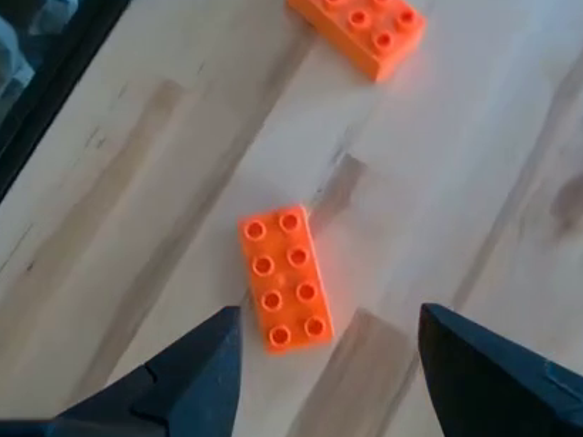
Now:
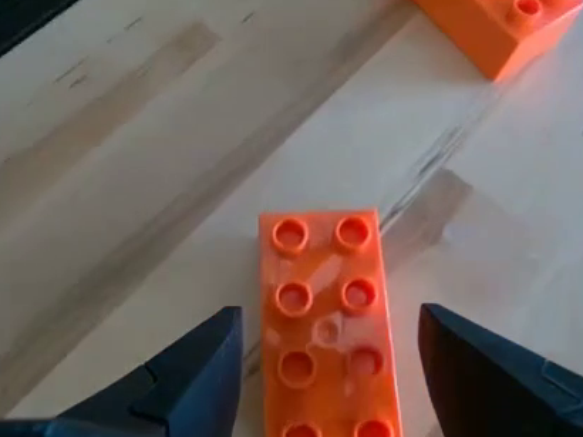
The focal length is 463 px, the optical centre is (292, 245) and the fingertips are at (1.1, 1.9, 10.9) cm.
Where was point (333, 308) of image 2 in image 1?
[285, 267]
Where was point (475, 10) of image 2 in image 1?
[350, 42]
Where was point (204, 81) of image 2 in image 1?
[182, 126]
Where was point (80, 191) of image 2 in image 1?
[124, 219]
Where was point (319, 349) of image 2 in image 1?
[281, 290]
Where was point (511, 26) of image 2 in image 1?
[374, 52]
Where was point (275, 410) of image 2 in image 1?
[264, 323]
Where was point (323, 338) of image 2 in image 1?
[282, 284]
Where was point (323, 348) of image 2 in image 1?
[283, 289]
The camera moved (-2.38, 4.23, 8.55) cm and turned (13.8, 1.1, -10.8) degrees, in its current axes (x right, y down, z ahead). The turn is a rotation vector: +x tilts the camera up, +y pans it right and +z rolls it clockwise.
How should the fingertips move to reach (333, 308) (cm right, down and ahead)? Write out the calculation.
In image 1: (285, 267)
Lens distortion: small
Without the rotation = (285, 267) rotated by (-13.8, -1.1, 10.8) degrees = (261, 379)
Shift in x = 261 − 333 = -72 px
Pixels from centre = 261 − 292 = -31 px
Depth = (focal length × move right − pixels from centre × move ahead) ÷ shift = (463 × (-2.38) − (-31) × 8.55) ÷ (-72) = (-1101.94 − (-265.05)) ÷ (-72) = -836.89 ÷ (-72) = 11.6 cm
Right of the camera = (x − centre x) × depth ÷ focal length = (333 − 292) × 11.6 ÷ 463 = 1.0 cm
Down from the camera = (y − centre y) × depth ÷ focal length = (308 − 245) × 11.6 ÷ 463 = 1.6 cm
From the fingertips = (right, down, depth) − fingertips = (1.0, 1.6, 11.6) − (1.1, 1.9, 10.9) = (-0.1, -0.3, 0.7) cm
Would closing now pinch that exact spot? maybe
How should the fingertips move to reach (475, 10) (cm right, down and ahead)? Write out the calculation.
In image 1: (350, 42)
Lens distortion: small
Without the rotation = (350, 42) rotated by (-13.8, -1.1, 10.8) degrees = (362, 176)
Shift in y = 176 − 10 = 166 px
Pixels from centre = 176 − 245 = -69 px
Depth = (focal length × move down − pixels from centre × move ahead) ÷ shift = (463 × 4.23 − (-69) × 8.55) ÷ 166 = (1958.49 − (-589.95)) ÷ 166 = 2548.44 ÷ 166 = 15.4 cm
Right of the camera = (x − centre x) × depth ÷ focal length = (475 − 292) × 15.4 ÷ 463 = 6.1 cm
Down from the camera = (y − centre y) × depth ÷ focal length = (10 − 245) × 15.4 ÷ 463 = -7.8 cm
From the fingertips = (right, down, depth) − fingertips = (6.1, -7.8, 15.4) − (1.1, 1.9, 10.9) = (5.0, -9.7, 4.5) cm
Would closing now pinch that exact spot? no
